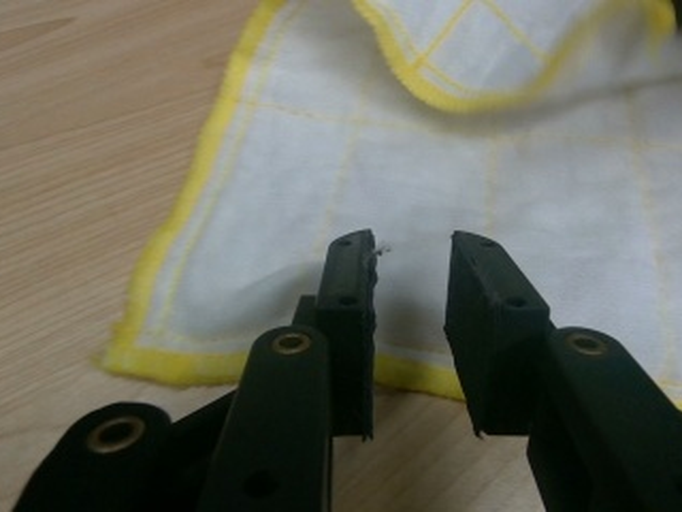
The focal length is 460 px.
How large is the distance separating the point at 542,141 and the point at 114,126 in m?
0.148

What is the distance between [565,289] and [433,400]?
50mm

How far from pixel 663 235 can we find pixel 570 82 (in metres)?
0.065

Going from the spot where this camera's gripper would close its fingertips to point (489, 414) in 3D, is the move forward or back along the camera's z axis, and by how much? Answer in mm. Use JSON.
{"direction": "back", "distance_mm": 42}

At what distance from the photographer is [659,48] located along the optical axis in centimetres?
16.4

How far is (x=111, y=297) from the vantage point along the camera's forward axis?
0.435 ft

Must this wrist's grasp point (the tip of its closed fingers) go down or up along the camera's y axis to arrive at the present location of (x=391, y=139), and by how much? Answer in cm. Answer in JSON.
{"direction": "up", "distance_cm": 4.7}

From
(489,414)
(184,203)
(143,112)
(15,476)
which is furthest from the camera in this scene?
(143,112)

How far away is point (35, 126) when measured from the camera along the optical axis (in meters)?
0.165

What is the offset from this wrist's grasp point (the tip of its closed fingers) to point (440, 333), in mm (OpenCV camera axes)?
(10, 13, 11)

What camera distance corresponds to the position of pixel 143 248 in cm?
14.0

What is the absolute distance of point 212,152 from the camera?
157 millimetres

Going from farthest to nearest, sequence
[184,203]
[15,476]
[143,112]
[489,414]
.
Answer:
[143,112]
[184,203]
[15,476]
[489,414]

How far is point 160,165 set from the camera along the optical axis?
0.155 metres

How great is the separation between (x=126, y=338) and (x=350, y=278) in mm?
74

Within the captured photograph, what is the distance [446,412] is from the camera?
11.3 cm

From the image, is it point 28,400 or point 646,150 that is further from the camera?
point 646,150

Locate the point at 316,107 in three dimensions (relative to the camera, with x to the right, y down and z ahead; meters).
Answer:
(-0.008, -0.053, 0.166)

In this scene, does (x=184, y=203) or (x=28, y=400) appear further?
(x=184, y=203)

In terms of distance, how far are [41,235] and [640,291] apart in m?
0.177

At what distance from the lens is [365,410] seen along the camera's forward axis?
0.082 metres

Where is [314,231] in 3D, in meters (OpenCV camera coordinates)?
(-0.008, -0.007, 0.141)

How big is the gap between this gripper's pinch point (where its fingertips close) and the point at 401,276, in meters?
0.019

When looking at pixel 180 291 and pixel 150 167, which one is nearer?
pixel 180 291

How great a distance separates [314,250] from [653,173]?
11.4 centimetres

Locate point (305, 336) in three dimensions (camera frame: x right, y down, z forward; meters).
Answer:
(-0.006, 0.013, 0.075)

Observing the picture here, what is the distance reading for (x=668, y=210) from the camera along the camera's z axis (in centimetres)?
13.9
